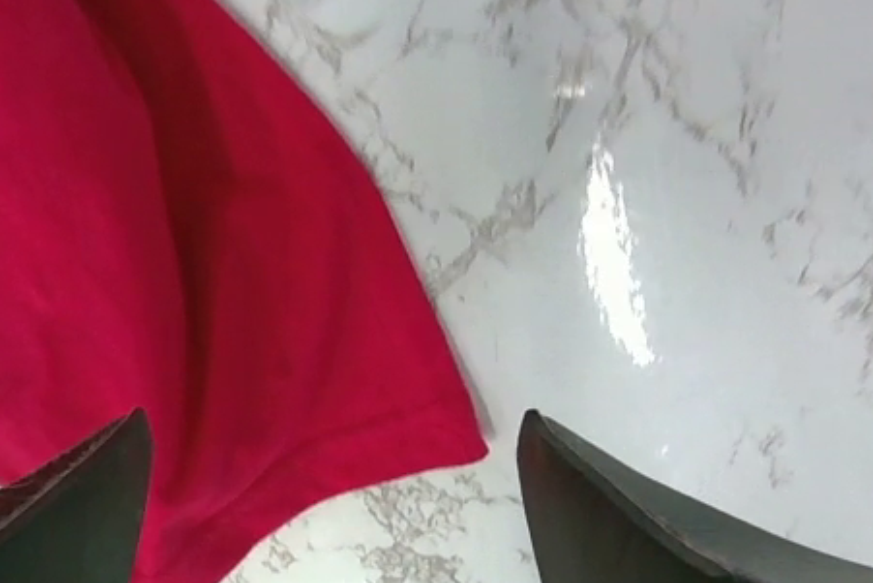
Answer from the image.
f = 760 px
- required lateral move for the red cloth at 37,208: Left.
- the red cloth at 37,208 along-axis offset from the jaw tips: 7cm.
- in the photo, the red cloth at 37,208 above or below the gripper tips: Above.
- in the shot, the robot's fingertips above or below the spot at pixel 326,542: Above.
